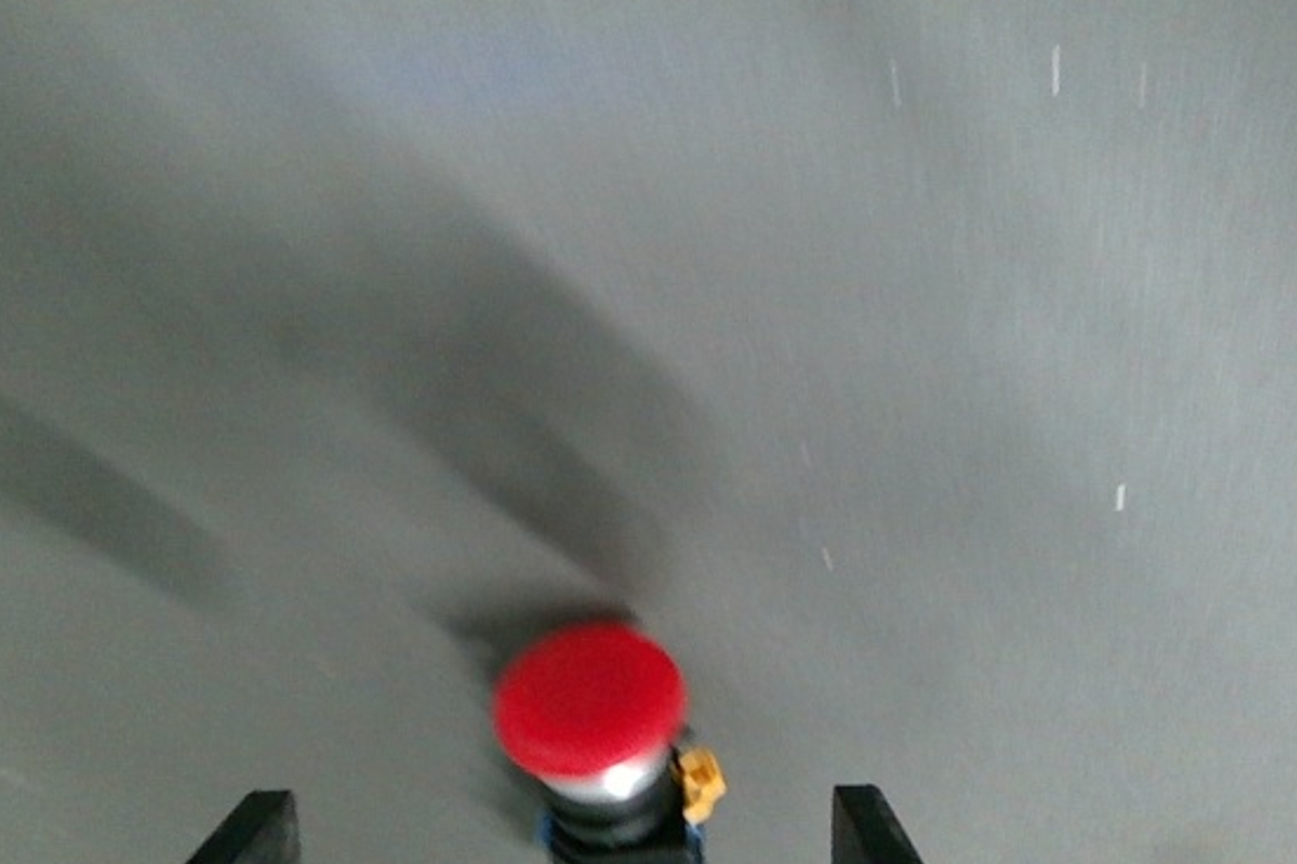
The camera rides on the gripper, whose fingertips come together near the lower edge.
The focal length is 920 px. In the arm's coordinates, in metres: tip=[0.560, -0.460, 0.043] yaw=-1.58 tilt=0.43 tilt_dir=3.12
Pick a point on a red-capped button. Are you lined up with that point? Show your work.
Red-capped button: at (589, 698)
Going straight down, the gripper lands at: (573, 787)
Gap right in the picture: about 0.003 m
Gap up in the picture: about 0.012 m
Picture right, in the arm's axes = (cos(yaw), sin(yaw)) = (cos(-1.58), sin(-1.58)) = (-0.009, -1.000)
Picture up, in the arm's axes = (-sin(yaw), cos(yaw)) = (1.000, -0.009)
Move = gap right * picture right + gap up * picture up = 0.003 * (-0.009, -1.000) + 0.012 * (1.000, -0.009) = (0.012, -0.003) m
New position = tip + move = (0.560, -0.460) + (0.012, -0.003) = (0.572, -0.463) m
Distance to move = sqrt(0.012^2 + (-0.003)^2) = 0.012 m
Lined up (within 0.02 m)? 0.012 < 0.02, so yes
